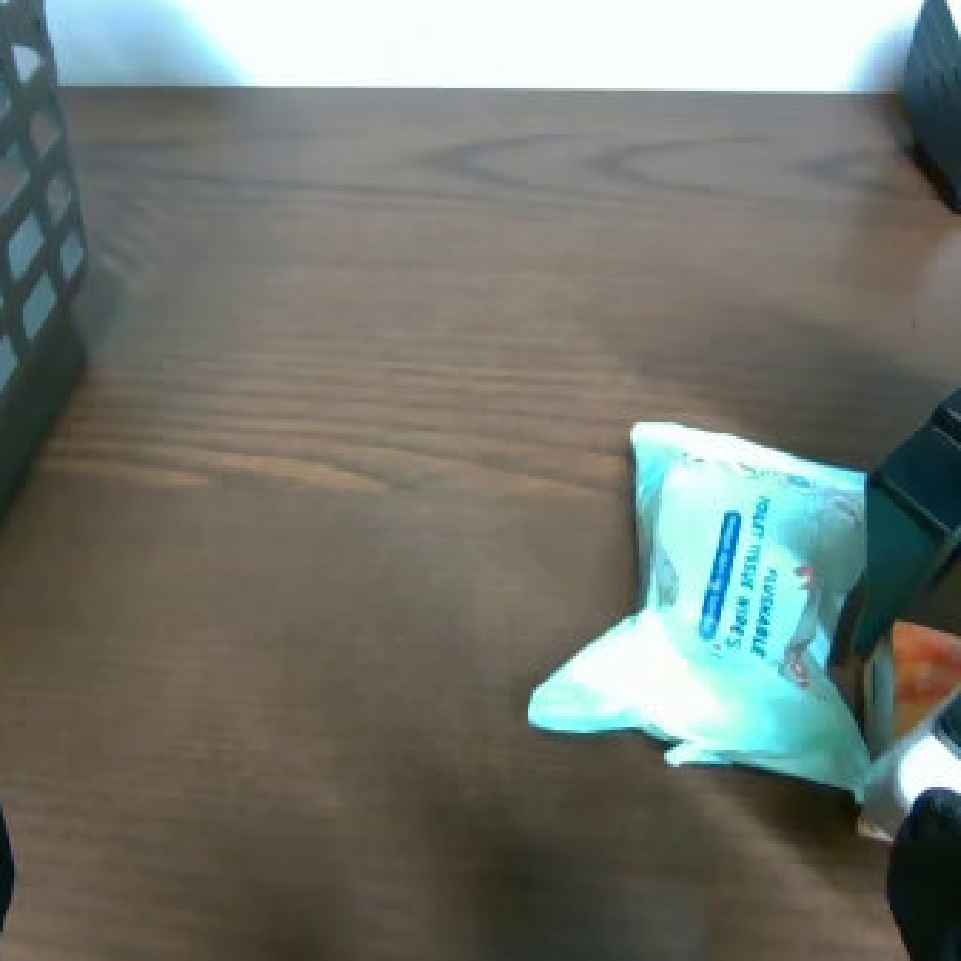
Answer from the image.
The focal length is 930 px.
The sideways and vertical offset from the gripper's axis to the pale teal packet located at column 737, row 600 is 74 millimetres right and 50 millimetres down.
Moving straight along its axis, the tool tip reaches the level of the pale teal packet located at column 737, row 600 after 128 millimetres.
